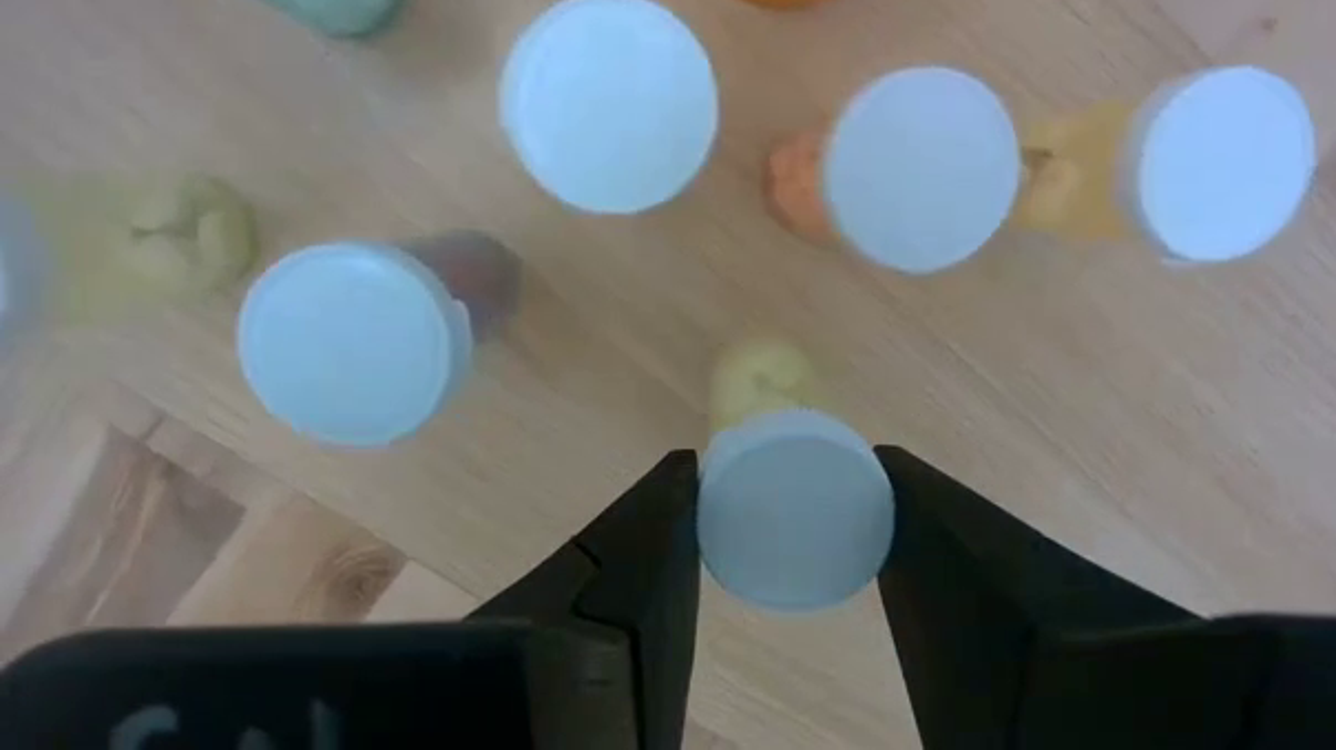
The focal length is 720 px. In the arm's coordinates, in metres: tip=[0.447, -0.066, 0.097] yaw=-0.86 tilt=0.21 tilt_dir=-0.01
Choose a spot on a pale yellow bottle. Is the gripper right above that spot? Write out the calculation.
Pale yellow bottle: pixel (797, 509)
Spot straight below the gripper: (780, 484)
Error right in the image ≈ -0.002 m
Error up in the image ≈ 0.004 m
Image right, in the arm's axes = (cos(yaw), sin(yaw)) = (cos(-0.86), sin(-0.86)) = (0.652, -0.758)
Image up, in the arm's axes = (-sin(yaw), cos(yaw)) = (0.758, 0.652)
Move = error right · image right + error up · image up = -0.002 · (0.652, -0.758) + 0.004 · (0.758, 0.652) = (0.002, 0.004) m
Target = tip + move = (0.447, -0.066) + (0.002, 0.004) = (0.449, -0.062) m
Length of the move = √(0.002² + 0.004²) = 0.004 m
Lined up (within 0.02 m)? 0.004 < 0.02, so yes
